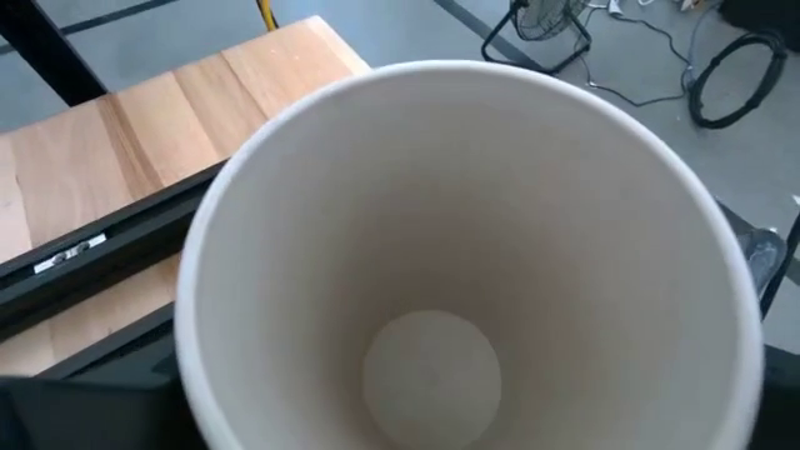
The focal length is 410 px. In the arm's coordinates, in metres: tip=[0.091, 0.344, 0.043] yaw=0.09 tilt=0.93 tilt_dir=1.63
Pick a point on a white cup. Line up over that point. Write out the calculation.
White cup: pixel (465, 286)
Going straight down, the gripper lands at: (429, 339)
Error right in the image ≈ 0.010 m
Error up in the image ≈ 0.010 m
Image right, in the arm's axes = (cos(yaw), sin(yaw)) = (cos(0.09), sin(0.09)) = (0.996, 0.090)
Image up, in the arm's axes = (-sin(yaw), cos(yaw)) = (-0.090, 0.996)
Move = error right × image right + error up × image up = 0.010 × (0.996, 0.090) + 0.010 × (-0.090, 0.996) = (0.009, 0.011) m
New position = tip + move = (0.091, 0.344) + (0.009, 0.011) = (0.100, 0.355) m
Distance to move = √(0.009² + 0.011²) = 0.014 m
Lined up already (within 0.02 m)? 0.014 < 0.02, so yes
